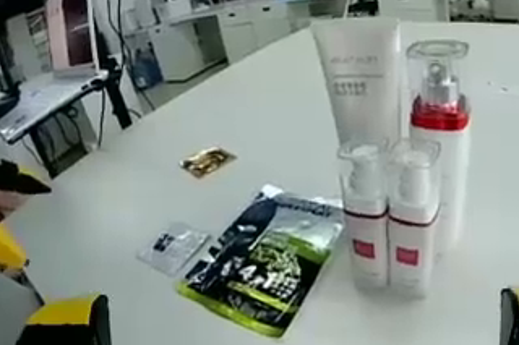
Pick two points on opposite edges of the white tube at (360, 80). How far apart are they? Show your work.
True size ≈ 5.0 cm
Opposite edges: (326, 81), (399, 79)
Size in the image = √((399 − 326)² + (81 − 79)²) = 73 px
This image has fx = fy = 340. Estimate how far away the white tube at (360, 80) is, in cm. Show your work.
Depth = focal length × true size ÷ size in the image = 340 × 5.0 ÷ 73 = 23.3 cm
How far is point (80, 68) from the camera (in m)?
0.654
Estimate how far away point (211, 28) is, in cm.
377.8
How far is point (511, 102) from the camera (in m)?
0.463
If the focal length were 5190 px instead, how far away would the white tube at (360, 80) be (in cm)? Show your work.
Depth = focal length × true size ÷ size in the image = 5190 × 5.0 ÷ 73 = 355.5 cm
